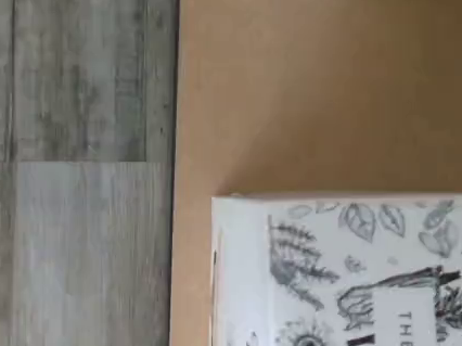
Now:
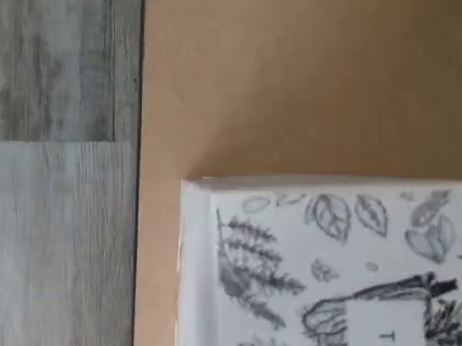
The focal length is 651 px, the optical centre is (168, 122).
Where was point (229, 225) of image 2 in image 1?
[278, 228]
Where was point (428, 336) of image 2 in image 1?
[438, 316]
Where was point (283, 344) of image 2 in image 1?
[322, 322]
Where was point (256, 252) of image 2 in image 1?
[300, 249]
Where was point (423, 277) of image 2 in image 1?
[433, 268]
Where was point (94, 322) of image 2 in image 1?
[128, 330]
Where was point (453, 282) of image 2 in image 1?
[457, 273]
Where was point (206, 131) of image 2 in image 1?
[234, 153]
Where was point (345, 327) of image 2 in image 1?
[372, 308]
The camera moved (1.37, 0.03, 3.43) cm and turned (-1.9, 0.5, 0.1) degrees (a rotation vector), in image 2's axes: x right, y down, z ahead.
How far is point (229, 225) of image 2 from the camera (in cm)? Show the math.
Match in image 1: (278, 228)
Lens distortion: small
Without the rotation = (278, 228) rotated by (1.9, -0.5, -0.1) degrees = (272, 206)
Disparity in x = 272 - 229 = 43 px
Pixels from centre = 272 - 168 = 104 px
Depth = (focal length * move right - pixels from centre * move ahead) / disparity = (651 * 1.37 - 104 * 3.43) / 43 = (891.87 - 356.72) / 43 = 535.15 / 43 = 12.4 cm
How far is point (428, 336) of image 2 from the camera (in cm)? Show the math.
Match in image 1: (438, 316)
Lens distortion: small
Without the rotation = (438, 316) rotated by (1.9, -0.5, -0.1) degrees = (429, 292)
Disparity in y = 292 - 336 = -44 px
Pixels from centre = 292 - 122 = 170 px
Depth = (focal length * move down - pixels from centre * move ahead) / disparity = (651 * 0.03 - 170 * 3.43) / (-44) = (19.53 - 583.1) / (-44) = -563.57 / (-44) = 12.8 cm
